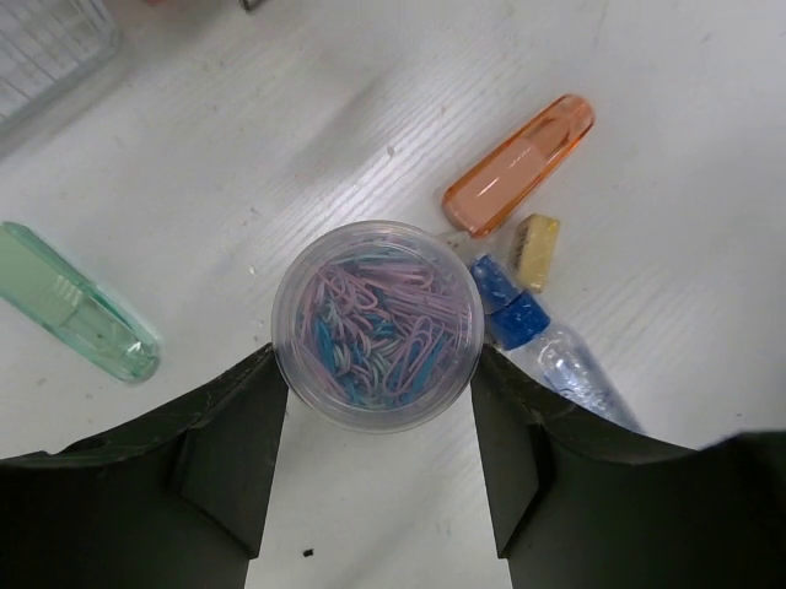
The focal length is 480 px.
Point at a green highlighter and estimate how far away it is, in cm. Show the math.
Location: (42, 285)
Edges: (49, 332), (91, 282)
Span in the image = √((91 − 49)² + (332 − 282)²) = 65 px
Real span ≈ 2.6 cm
Depth = focal length × real span ÷ span in the image = 480 × 2.6 ÷ 65 = 19.2 cm
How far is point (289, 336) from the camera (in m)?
0.132
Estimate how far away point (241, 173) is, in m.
0.217
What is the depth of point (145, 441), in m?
0.077
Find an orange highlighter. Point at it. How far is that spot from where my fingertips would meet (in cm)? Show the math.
Where the fingertips would meet: pixel (377, 353), depth ≈ 14.9 cm
Orange highlighter: pixel (479, 203), depth ≈ 21.1 cm
Ahead = object depth − fingertip depth = 21.1 − 14.9 = 6.2 cm
Right of the fingertips ≈ 4.2 cm
Down from the fingertips ≈ -5.9 cm
Distance = √(ahead² + right² + down²) = √(6.2² + 4.2² + (-5.9)²) = 9.5 cm
